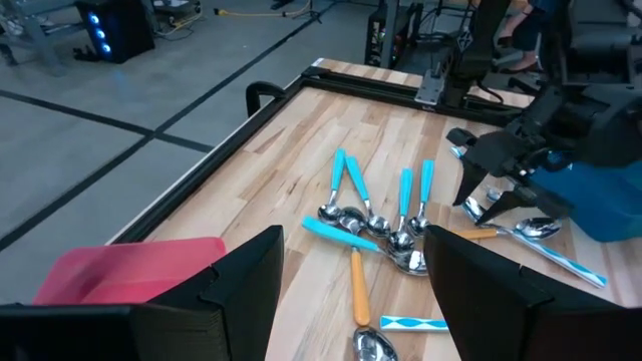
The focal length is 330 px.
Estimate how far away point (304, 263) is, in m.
0.442
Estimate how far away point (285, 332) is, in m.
0.372
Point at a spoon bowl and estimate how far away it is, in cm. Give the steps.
Pixel: (373, 346)
Edges: (353, 343), (391, 343)
Span in the image = 391 − 353 = 38 px
Real span ≈ 4.2 cm
Distance = focal length × real span ÷ span in the image = 330 × 4.2 ÷ 38 = 36.5 cm
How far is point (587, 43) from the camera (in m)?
0.347
